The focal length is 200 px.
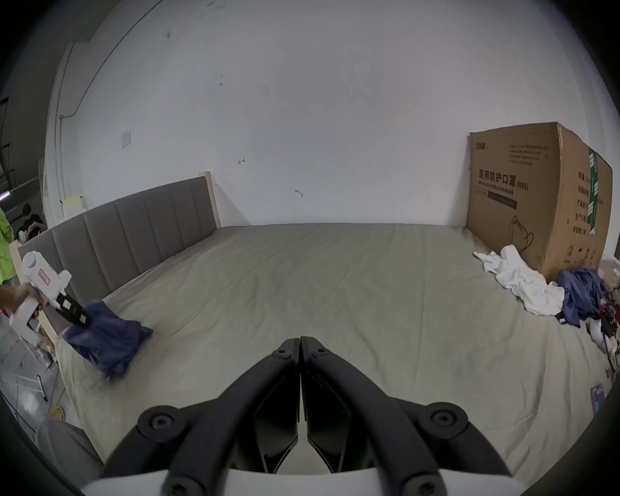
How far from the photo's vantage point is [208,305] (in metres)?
0.462

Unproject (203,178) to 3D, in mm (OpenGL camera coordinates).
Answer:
(-656, 435, -1070)

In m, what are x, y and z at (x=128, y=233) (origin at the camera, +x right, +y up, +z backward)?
(-0.775, 0.069, -0.616)

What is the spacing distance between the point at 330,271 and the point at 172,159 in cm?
143.1

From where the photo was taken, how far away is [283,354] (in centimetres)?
8.4

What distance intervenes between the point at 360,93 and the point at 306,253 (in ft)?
2.671

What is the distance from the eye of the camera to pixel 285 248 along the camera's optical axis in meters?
0.766

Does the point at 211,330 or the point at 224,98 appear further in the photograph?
the point at 224,98

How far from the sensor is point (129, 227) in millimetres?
621

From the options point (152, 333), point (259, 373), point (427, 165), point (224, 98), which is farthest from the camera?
point (224, 98)

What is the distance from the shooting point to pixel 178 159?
1.145m

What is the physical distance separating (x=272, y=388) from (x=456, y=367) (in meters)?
0.341

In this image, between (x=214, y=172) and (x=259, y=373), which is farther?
(x=214, y=172)

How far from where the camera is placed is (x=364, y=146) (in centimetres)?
86.7

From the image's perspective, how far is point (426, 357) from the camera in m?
0.268

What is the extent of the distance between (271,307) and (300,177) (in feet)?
2.517

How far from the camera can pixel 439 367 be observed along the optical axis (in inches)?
9.56

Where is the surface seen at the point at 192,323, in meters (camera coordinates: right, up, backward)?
(-0.279, -0.178, -0.397)

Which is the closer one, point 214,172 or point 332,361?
point 332,361

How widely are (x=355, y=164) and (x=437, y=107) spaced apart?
53.5 cm

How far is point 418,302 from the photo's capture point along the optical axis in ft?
1.314

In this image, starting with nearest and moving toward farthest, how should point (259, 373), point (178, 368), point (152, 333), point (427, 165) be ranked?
1. point (259, 373)
2. point (178, 368)
3. point (152, 333)
4. point (427, 165)

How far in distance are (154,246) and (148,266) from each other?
0.096 meters
